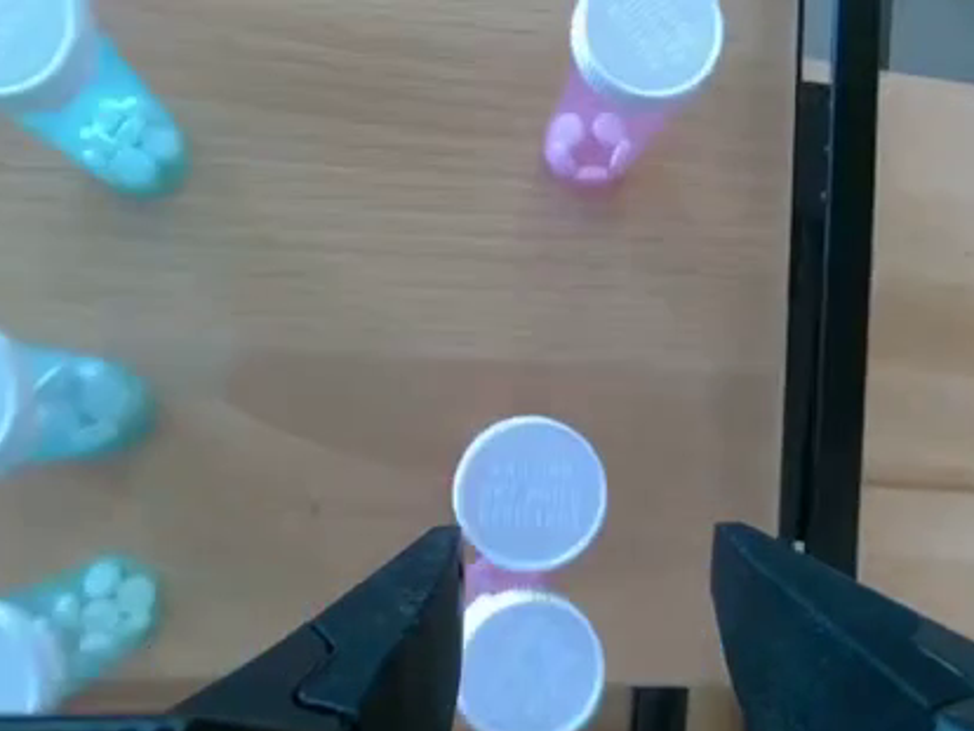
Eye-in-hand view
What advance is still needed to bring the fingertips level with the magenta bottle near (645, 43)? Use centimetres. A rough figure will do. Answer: 5 cm
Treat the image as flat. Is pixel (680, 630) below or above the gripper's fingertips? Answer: below
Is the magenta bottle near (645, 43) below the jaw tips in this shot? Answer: no
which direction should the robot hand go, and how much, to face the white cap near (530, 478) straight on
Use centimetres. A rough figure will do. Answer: left 1 cm, then up 0 cm
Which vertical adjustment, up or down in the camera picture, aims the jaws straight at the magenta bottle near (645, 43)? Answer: up
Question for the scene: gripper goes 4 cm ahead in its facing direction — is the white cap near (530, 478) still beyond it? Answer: no
